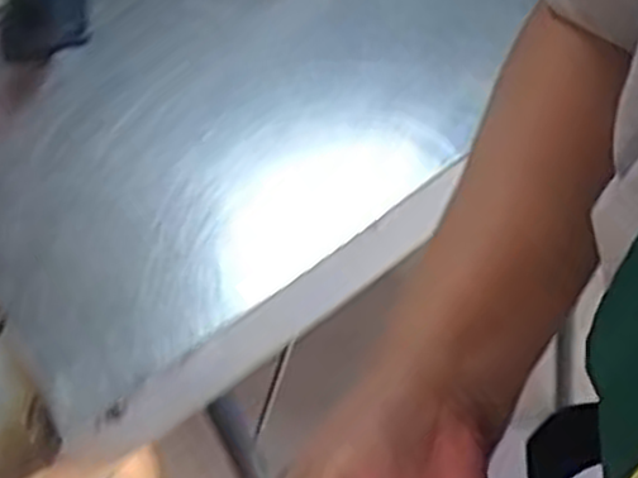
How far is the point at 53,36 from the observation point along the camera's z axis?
0.799m

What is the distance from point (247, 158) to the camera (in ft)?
2.243

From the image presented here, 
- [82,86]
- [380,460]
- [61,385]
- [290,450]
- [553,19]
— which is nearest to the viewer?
[380,460]

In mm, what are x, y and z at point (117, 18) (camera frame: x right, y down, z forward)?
(-167, -183, 805)

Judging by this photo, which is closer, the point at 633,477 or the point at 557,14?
the point at 633,477

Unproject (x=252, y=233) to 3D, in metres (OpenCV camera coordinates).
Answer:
(-0.043, -0.004, 0.634)

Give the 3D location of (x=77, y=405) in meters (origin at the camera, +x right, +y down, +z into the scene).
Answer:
(-0.138, 0.095, 0.577)

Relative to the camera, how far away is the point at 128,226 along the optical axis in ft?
2.161

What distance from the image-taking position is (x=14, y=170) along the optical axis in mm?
717

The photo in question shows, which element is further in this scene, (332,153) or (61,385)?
(332,153)

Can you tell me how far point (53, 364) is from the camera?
23.27 inches

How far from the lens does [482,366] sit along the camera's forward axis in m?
0.349

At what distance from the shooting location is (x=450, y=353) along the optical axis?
0.343 meters

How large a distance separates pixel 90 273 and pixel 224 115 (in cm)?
15.9

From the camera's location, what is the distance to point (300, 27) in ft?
2.606

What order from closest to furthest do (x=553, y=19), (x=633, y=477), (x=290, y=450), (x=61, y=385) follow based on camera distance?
(x=633, y=477) → (x=553, y=19) → (x=61, y=385) → (x=290, y=450)

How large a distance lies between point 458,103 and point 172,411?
0.949 ft

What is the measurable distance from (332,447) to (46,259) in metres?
0.382

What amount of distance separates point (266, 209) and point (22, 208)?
0.178 meters

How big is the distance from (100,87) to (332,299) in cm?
26.4

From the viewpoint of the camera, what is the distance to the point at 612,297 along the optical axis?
11.28 inches

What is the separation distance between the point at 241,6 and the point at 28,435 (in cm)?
40.4

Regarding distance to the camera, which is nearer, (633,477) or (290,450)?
(633,477)
